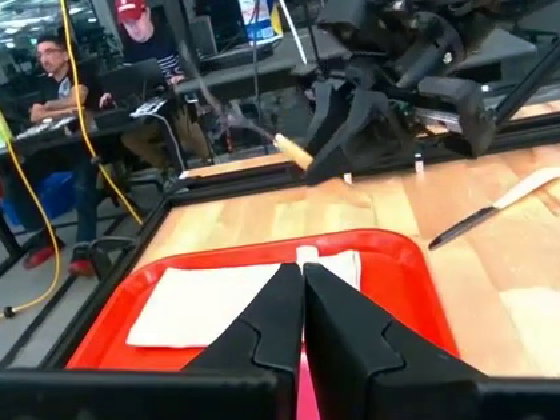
(1) Is the spot at pixel (x=84, y=47) at less than 200 cm from the camera?
Solution: No.
(2) distance the spot at pixel (x=84, y=47) and the spot at pixel (x=3, y=76)
Report lengths in cm. Leave out the unit.
Solution: 70.5
(3) How far is the spot at pixel (x=415, y=34) from where the picture was taken (cm)? Leave out the unit.
Solution: 30.7
(4) farther from camera: the spot at pixel (x=179, y=274) or the spot at pixel (x=530, y=286)?
Solution: spot at pixel (x=179, y=274)
(5) How far from the camera would you say the spot at pixel (x=192, y=83) is (cm)? Leave out the unit.
Solution: 104.6
(6) How far is the spot at pixel (x=3, y=76) from me, looking through this camera (cm)? Leave out the unit.
Solution: 325.1
